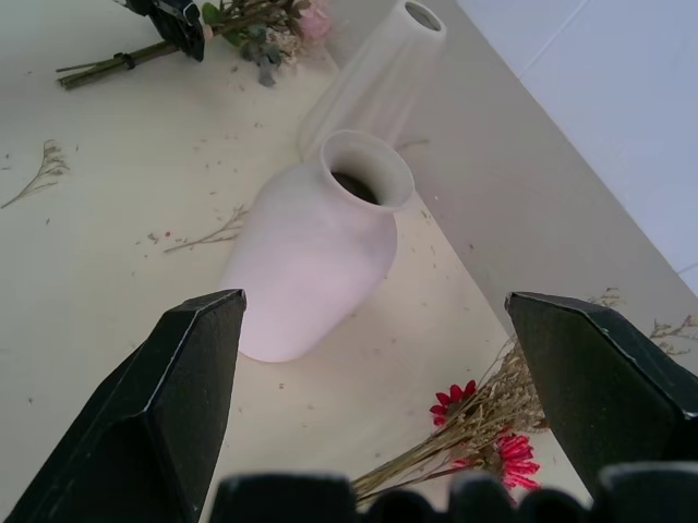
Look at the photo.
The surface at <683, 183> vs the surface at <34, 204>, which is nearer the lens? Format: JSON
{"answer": "surface at <34, 204>"}

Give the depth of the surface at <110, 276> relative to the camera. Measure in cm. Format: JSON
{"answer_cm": 25.3}

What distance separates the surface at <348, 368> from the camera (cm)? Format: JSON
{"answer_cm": 29.5}

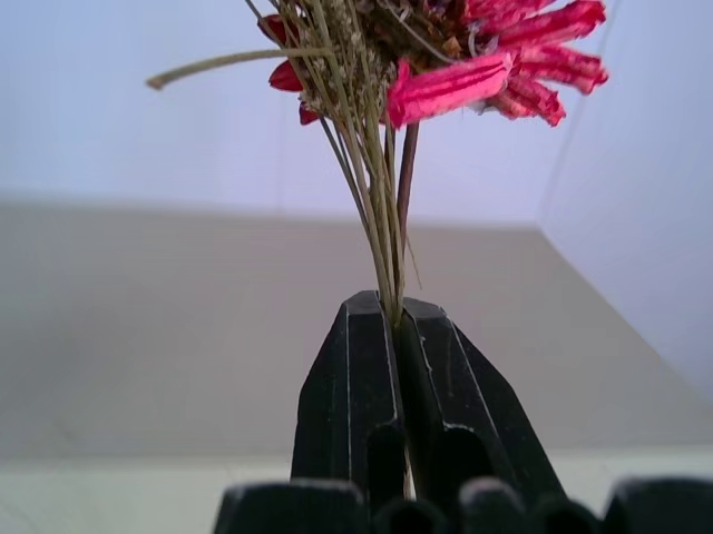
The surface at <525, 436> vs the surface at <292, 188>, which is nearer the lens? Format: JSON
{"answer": "surface at <525, 436>"}

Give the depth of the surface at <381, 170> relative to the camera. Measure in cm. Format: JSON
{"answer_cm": 9.3}

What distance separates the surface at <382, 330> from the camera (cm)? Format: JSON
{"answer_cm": 7.6}

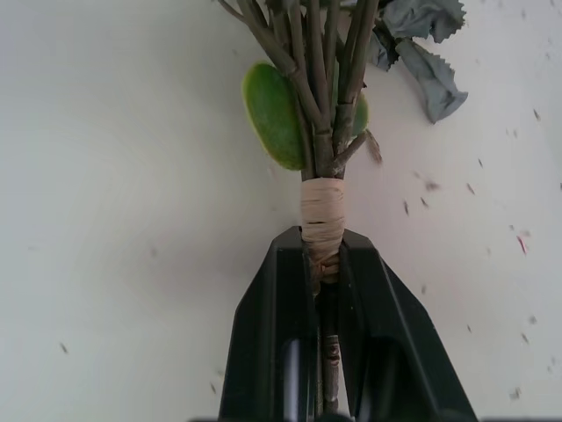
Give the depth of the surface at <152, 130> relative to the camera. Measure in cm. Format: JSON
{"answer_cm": 9.7}

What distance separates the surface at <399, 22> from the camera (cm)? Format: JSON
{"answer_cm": 11.5}

